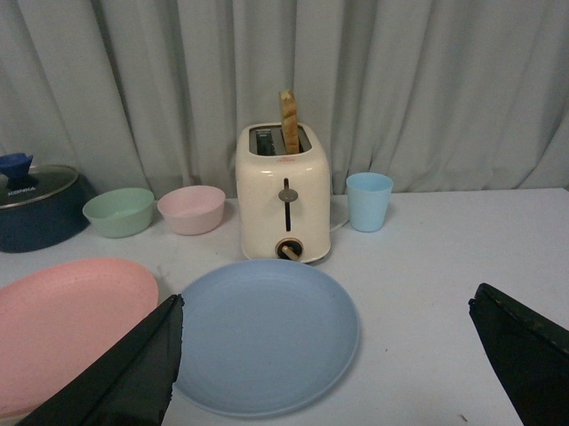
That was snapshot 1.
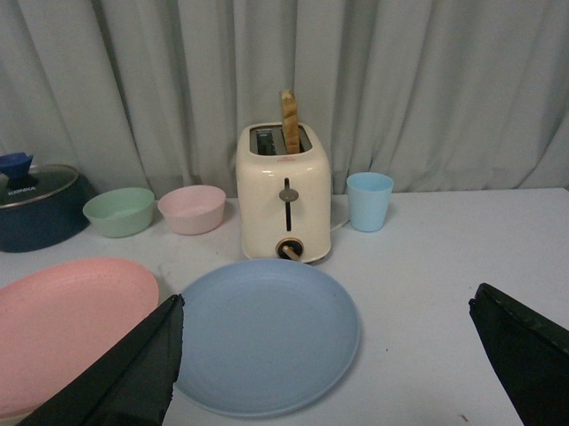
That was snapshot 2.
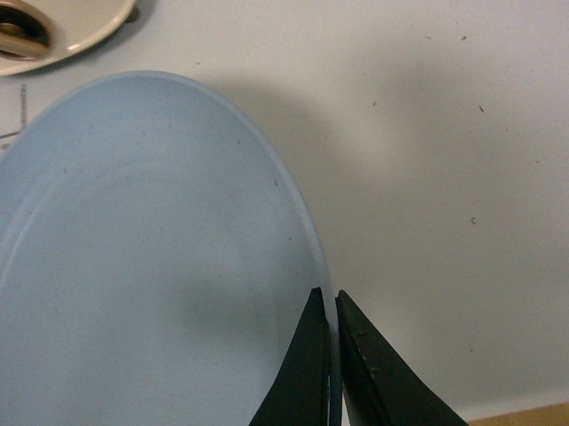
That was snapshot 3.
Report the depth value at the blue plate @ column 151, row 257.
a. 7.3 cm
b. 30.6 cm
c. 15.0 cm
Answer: c
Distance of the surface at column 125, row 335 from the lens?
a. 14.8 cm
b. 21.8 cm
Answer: a
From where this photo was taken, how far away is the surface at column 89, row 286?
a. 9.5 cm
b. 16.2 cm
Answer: b
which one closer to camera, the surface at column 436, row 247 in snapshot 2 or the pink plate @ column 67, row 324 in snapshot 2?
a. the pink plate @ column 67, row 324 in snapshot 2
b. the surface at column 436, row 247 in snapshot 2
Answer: a
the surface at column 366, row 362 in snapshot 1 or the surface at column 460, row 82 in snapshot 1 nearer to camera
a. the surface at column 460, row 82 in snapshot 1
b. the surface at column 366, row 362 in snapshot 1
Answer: b
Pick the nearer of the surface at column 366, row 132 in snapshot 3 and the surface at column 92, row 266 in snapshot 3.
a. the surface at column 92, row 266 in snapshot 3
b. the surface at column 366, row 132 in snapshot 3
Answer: a
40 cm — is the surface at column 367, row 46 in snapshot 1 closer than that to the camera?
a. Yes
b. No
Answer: b
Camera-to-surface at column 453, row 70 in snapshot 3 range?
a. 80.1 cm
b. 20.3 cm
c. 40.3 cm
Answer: b
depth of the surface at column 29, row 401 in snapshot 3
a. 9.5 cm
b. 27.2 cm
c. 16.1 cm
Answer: c
